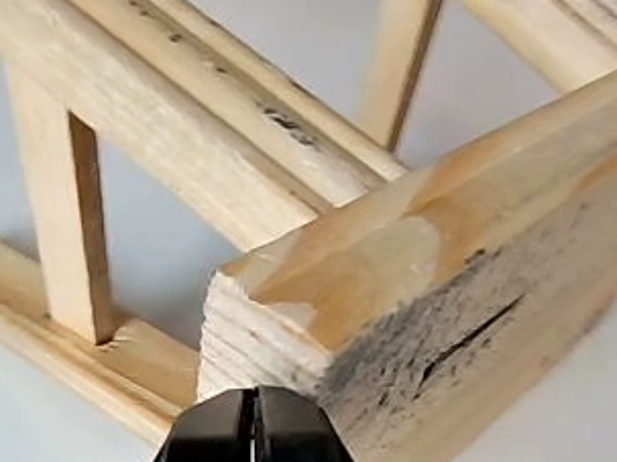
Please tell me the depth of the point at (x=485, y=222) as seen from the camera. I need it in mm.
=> 125 millimetres.
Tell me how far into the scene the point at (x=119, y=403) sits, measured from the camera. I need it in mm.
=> 206 millimetres.
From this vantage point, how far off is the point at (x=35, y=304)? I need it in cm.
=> 23.6 centimetres.
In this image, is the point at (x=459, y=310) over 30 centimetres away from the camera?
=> Nope.
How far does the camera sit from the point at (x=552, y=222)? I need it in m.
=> 0.139 metres.
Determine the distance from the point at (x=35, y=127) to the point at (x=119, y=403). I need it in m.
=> 0.095 metres.
